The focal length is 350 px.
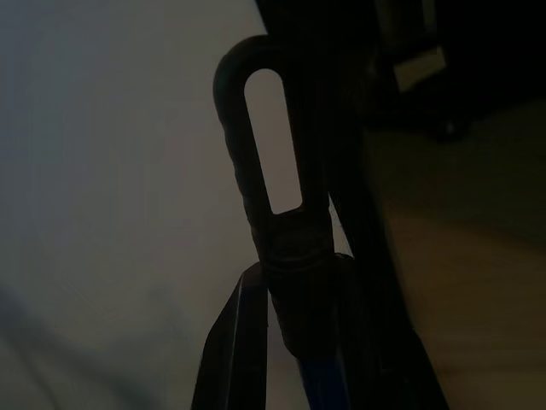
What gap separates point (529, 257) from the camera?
83.1 cm

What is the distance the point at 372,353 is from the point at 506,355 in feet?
3.146

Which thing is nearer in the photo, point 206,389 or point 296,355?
point 206,389

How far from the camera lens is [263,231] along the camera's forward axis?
8.4 centimetres

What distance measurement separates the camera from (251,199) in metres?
0.081

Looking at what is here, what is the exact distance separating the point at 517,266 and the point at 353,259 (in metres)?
0.939

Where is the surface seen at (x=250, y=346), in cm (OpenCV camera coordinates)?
(-0.5, 3.1, 7.3)

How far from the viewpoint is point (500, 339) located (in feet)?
2.653

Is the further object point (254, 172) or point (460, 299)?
point (460, 299)

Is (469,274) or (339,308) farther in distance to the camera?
(469,274)

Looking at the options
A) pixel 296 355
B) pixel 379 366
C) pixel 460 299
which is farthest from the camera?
pixel 460 299

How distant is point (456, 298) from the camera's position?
2.702ft

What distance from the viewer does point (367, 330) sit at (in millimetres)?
72

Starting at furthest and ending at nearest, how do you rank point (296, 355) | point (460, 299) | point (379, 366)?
point (460, 299) > point (296, 355) > point (379, 366)

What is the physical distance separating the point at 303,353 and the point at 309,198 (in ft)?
0.158

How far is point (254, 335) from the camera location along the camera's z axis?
7.5 centimetres

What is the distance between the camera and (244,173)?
0.078 meters

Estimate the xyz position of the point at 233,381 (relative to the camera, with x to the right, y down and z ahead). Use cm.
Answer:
(-0.8, 3.5, 6.7)

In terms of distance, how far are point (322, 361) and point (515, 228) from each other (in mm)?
943

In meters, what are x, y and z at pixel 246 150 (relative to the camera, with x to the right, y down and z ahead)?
(-0.006, -0.010, 0.075)

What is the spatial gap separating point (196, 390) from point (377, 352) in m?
0.036

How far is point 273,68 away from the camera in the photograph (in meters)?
0.068

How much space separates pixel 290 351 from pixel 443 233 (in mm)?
858
